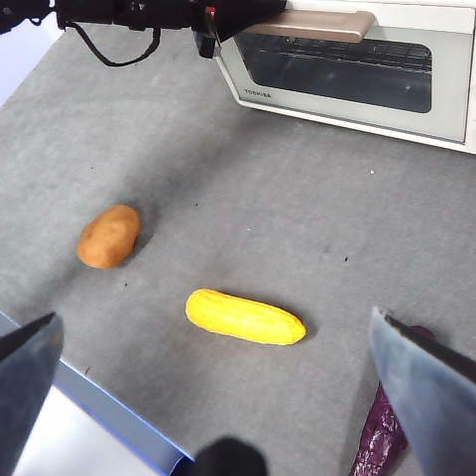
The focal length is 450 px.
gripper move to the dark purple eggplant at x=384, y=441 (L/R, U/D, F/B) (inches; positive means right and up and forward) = [5.2, -8.6, 6.6]
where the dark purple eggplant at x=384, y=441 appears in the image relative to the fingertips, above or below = below
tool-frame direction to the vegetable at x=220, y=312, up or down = down
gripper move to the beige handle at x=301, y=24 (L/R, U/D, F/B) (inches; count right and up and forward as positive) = [2.8, 4.1, 13.1]
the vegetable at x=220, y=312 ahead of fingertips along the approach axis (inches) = 11.6
